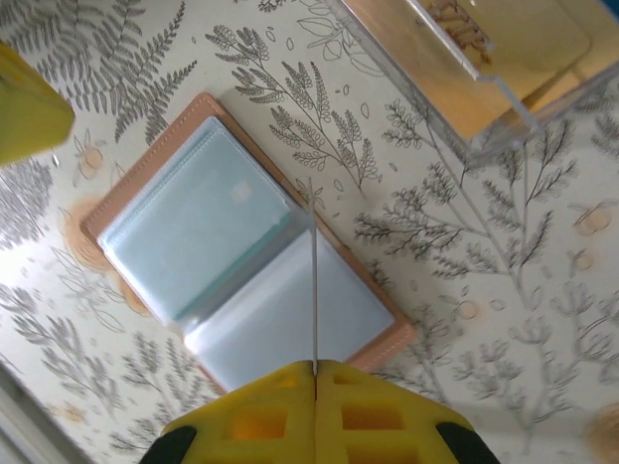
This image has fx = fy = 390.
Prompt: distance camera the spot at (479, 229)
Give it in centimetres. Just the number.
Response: 18.0

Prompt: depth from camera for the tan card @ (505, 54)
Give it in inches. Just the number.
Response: 5.4

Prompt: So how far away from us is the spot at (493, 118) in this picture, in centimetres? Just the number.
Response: 15.3

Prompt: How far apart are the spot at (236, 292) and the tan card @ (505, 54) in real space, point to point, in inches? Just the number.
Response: 6.1

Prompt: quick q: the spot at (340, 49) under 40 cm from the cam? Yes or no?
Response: Yes

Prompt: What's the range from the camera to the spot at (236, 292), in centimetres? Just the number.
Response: 19.6

